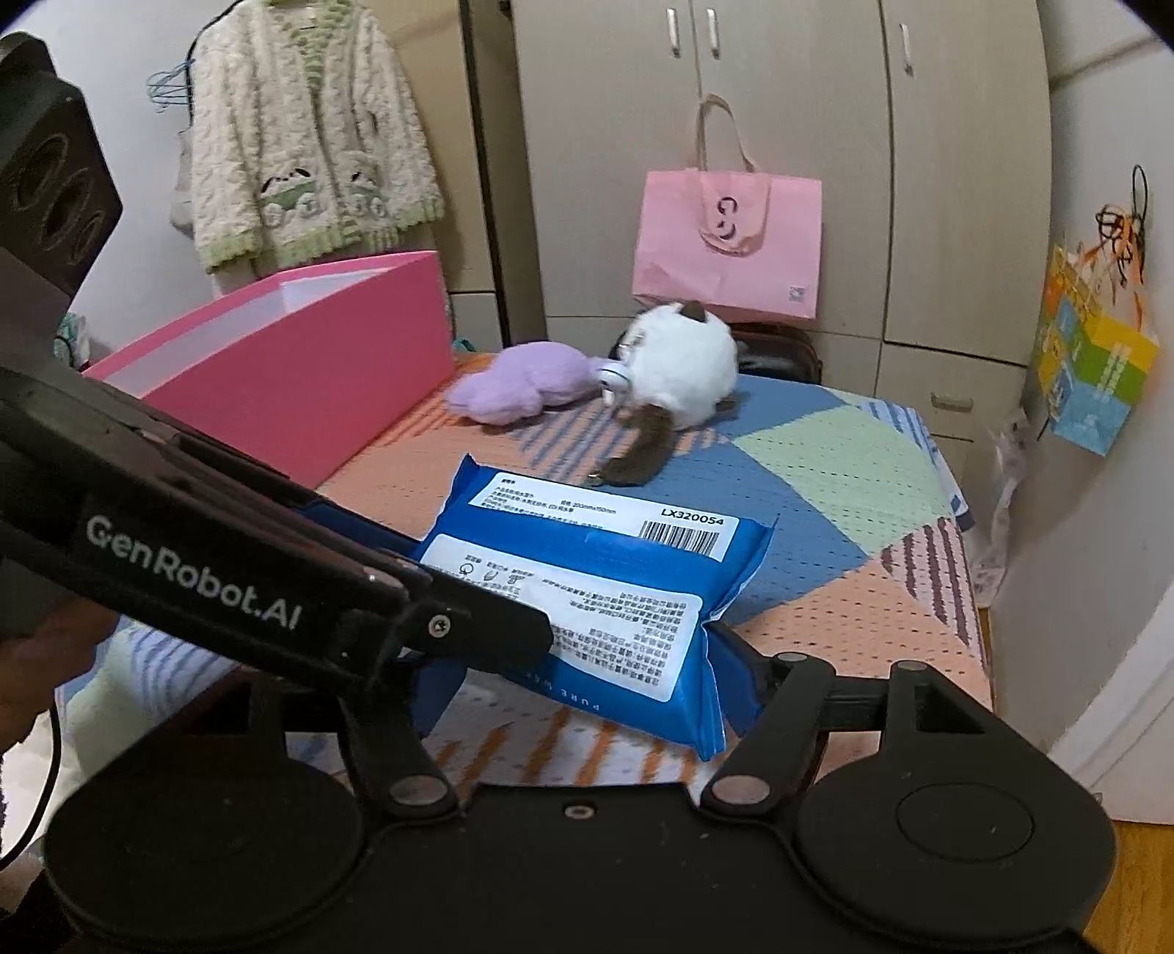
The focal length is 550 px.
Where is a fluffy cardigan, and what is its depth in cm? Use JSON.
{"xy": [312, 160], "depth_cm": 80.7}
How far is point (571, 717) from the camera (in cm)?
17.9
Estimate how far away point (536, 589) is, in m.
0.147
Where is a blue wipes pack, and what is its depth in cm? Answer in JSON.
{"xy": [629, 581], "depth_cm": 14.3}
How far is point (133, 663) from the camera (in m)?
0.199
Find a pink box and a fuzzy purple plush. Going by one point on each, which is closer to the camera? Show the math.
Pink box: pixel (299, 365), depth ≈ 28.7 cm
Fuzzy purple plush: pixel (536, 376), depth ≈ 36.1 cm
Compare the depths: 28.7 < 36.1
Closer to the camera: pink box
